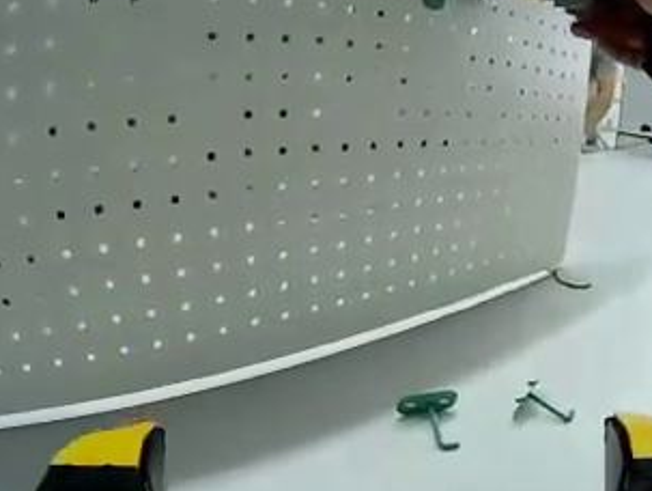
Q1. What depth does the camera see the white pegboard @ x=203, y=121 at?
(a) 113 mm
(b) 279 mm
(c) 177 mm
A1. (b)

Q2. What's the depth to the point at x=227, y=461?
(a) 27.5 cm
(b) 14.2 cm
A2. (a)

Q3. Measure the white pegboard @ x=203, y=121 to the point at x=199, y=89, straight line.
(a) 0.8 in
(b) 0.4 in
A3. (a)

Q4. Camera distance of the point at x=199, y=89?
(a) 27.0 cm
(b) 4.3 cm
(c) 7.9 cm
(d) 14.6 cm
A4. (a)

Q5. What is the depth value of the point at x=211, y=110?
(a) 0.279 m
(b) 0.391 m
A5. (a)

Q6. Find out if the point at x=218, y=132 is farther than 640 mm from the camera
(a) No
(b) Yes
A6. (a)

